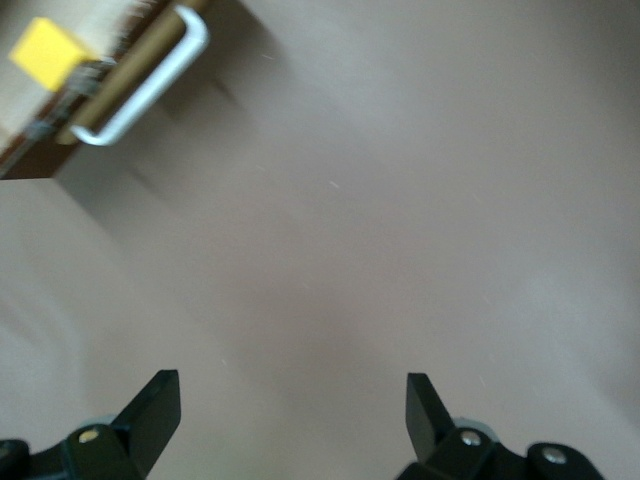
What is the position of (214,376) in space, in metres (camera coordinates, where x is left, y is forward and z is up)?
(0.162, 0.578, -0.202)

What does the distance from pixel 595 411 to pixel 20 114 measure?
82.2 centimetres

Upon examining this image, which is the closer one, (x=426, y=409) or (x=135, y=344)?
(x=426, y=409)

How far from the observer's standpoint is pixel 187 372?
58.0 cm

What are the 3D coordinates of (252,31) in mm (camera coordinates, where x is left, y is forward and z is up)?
(92, 505, 276)

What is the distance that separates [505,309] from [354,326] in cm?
21.1

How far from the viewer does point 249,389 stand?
577 millimetres

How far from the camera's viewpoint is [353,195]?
0.526 metres

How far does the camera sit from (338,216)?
532 mm

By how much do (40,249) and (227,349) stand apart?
31.4 cm

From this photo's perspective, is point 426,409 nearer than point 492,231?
Yes

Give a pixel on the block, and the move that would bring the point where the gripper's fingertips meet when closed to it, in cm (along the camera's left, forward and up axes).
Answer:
[44,50], offset (24.9, 19.5, 23.9)

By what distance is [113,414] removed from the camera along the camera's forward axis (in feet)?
1.957

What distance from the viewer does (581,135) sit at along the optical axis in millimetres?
496

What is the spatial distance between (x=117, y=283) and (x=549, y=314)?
2.028 ft

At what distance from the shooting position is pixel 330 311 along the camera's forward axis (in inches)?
21.70

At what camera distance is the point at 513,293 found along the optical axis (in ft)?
1.738
